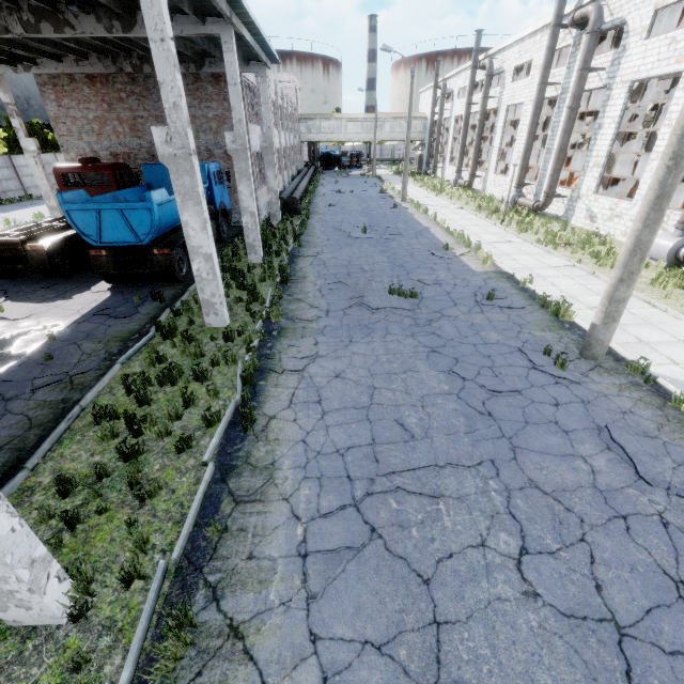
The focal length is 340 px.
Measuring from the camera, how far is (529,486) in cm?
519

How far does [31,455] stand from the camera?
582cm

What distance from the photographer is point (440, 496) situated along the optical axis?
16.6 ft

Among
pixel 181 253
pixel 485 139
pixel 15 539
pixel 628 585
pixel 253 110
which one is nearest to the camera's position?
pixel 15 539

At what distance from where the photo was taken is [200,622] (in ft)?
11.8

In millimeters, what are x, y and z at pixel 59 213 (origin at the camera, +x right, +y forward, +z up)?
(-16673, 20172, 7596)

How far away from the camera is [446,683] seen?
333 centimetres

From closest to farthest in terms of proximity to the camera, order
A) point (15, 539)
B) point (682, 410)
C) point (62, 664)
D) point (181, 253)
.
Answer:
point (15, 539) → point (62, 664) → point (682, 410) → point (181, 253)

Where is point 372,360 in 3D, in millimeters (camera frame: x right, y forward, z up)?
(731, 8211, -449)

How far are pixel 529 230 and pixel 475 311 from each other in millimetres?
12324

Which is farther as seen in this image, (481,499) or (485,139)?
(485,139)

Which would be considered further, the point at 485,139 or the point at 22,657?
the point at 485,139

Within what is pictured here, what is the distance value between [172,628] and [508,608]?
3635 mm

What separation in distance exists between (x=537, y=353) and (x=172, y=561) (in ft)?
27.6

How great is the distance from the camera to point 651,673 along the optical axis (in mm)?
3369

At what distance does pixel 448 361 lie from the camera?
8.13 m

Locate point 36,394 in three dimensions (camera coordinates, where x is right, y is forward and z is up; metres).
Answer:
(-6.45, 7.23, -1.12)

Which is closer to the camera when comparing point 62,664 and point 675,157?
point 62,664

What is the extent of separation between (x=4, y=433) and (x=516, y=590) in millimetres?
8631

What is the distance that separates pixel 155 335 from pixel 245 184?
7297mm

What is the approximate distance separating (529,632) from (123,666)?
4.23 metres

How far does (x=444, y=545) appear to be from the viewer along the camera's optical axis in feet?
14.6

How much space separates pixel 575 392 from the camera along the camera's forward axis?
709 cm
